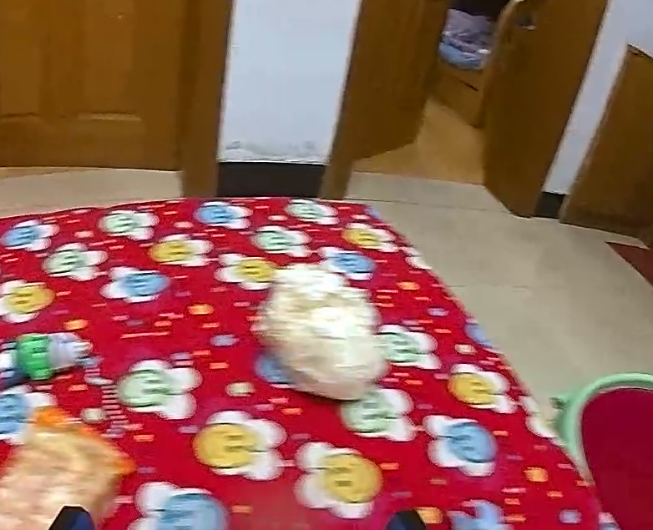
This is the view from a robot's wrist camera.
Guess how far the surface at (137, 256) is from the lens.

Around 32.1 centimeters.

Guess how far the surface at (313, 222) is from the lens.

Around 40.8 centimeters.

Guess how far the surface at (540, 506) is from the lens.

Around 22.3 centimeters.

